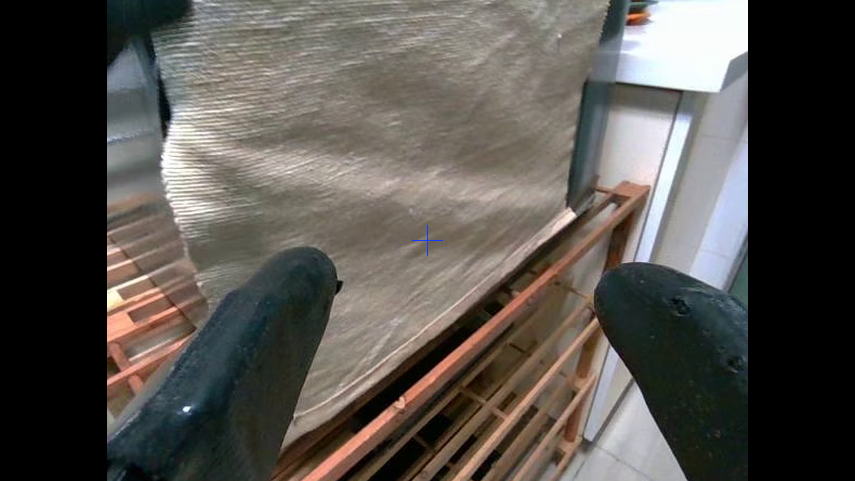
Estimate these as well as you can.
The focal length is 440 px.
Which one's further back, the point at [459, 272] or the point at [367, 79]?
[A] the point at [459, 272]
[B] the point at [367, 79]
A
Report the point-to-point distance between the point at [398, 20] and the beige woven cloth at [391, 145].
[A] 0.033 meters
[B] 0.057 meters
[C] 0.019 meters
B
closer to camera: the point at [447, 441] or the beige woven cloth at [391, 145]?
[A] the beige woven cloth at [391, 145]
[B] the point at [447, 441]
A
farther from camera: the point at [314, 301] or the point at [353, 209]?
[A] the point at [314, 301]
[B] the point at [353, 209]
B
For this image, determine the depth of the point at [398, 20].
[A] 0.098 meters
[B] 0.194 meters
B
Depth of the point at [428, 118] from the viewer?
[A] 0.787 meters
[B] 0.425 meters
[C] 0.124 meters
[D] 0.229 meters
D
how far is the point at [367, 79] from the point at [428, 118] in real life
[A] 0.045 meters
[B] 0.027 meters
A
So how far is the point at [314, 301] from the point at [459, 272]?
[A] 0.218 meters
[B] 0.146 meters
A
